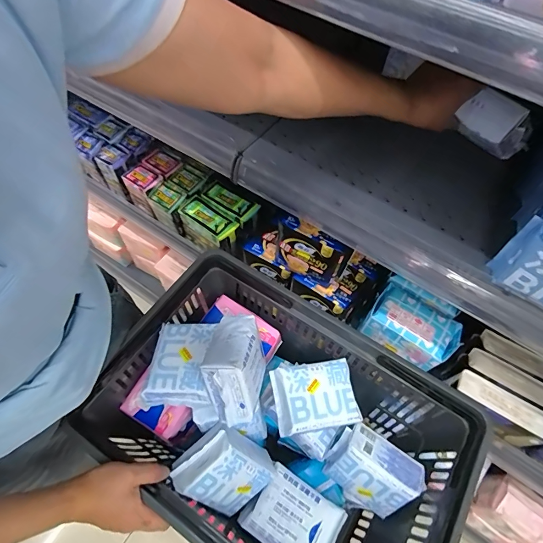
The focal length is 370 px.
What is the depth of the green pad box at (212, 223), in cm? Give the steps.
Endpoints: (179, 208), (233, 243)
Physical span: about 13.6 cm
Span in the image = sqrt((233 - 179)^2 + (243 - 208)^2) = 64 px
Distance = focal length * physical span / span in the image = 370 * 13.6 / 64 = 78.6 cm
